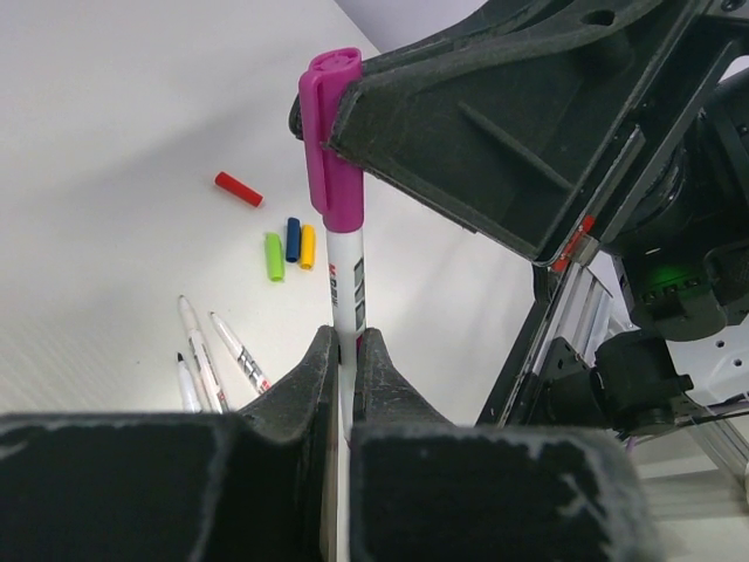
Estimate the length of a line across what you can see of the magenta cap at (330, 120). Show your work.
True size ≈ 4.1 cm
Endpoints: (329, 53), (332, 231)
Size in pixels = √((332 − 329)² + (231 − 53)²) = 178 px
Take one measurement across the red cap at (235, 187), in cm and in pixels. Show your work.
True size ≈ 4.1 cm
Endpoints: (217, 177), (261, 201)
Size in pixels = √((261 − 217)² + (201 − 177)²) = 50 px
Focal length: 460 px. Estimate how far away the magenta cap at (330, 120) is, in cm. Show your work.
Distance = focal length × true size / size in pixels = 460 × 4.1 / 178 = 10.6 cm
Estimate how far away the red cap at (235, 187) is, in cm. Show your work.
Distance = focal length × true size / size in pixels = 460 × 4.1 / 50 = 37.7 cm
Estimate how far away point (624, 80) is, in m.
0.127
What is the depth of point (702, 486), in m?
0.740
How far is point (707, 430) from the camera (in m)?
0.723
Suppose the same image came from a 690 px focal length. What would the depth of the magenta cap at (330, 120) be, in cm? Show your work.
Distance = focal length × true size / size in pixels = 690 × 4.1 / 178 = 15.9 cm
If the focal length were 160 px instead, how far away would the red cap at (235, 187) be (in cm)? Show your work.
Distance = focal length × true size / size in pixels = 160 × 4.1 / 50 = 13.1 cm
